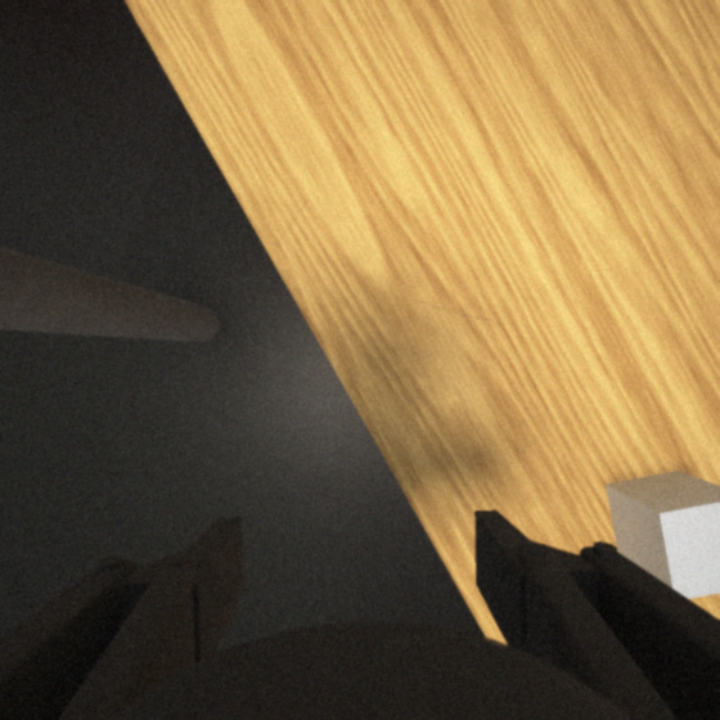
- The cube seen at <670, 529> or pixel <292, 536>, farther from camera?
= pixel <292, 536>
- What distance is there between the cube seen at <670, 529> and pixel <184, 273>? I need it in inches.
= 41.4
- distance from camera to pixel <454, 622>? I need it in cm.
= 102.1
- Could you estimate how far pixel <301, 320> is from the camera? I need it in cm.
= 100.9
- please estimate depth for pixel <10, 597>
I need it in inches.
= 40.4
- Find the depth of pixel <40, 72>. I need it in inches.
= 39.4
